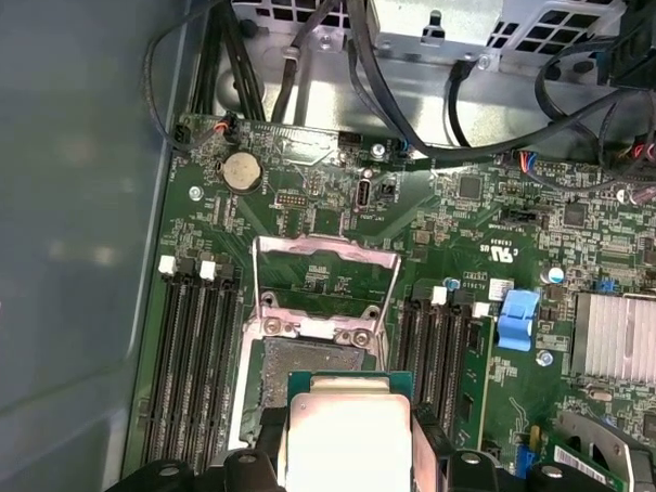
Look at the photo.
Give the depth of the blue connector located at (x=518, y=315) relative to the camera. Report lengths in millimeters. about 224 millimeters
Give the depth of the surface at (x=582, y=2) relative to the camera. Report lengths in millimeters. about 201 millimeters
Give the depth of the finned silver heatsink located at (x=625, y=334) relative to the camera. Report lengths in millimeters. about 216 millimeters
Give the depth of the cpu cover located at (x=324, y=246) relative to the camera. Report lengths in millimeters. about 227 millimeters
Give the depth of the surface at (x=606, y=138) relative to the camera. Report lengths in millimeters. about 239 millimeters
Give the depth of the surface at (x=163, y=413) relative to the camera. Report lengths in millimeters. about 220 millimeters
